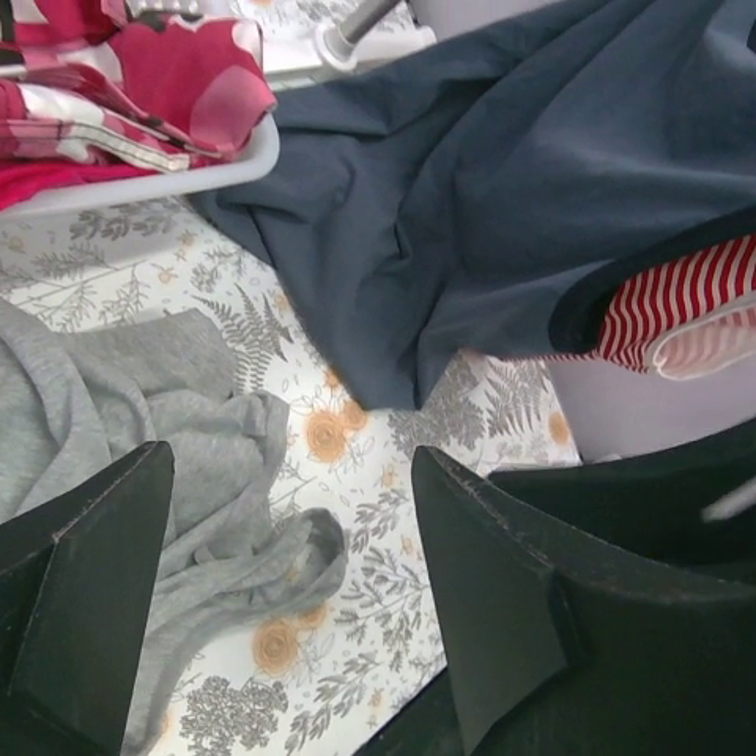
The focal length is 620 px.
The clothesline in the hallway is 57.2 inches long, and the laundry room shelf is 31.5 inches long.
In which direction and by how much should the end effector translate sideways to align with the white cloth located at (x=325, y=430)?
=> right by 2.5 cm
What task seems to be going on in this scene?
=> Sorting or folding laundry
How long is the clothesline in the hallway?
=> 57.2 inches
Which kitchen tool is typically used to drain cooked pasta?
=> A colander
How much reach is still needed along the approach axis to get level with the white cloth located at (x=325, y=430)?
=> about 22.9 cm
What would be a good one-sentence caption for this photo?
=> A dark gripper hovers over loose clothes spread on a floral-patterned surface.
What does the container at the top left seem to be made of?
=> Plastic
